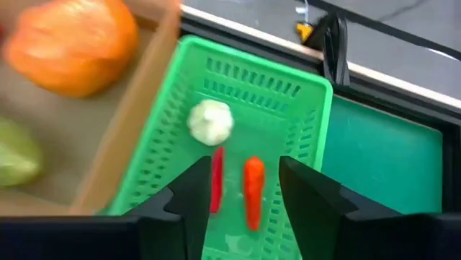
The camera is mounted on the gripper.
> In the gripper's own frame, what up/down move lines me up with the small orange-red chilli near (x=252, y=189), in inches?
Down by 2 in
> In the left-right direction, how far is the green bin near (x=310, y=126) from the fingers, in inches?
Right by 2 in
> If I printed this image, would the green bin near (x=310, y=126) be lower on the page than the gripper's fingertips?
Nope
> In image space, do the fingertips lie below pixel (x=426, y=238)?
Nope
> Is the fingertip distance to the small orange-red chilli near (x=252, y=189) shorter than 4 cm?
Nope
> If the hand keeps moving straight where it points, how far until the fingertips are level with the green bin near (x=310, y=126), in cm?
7 cm
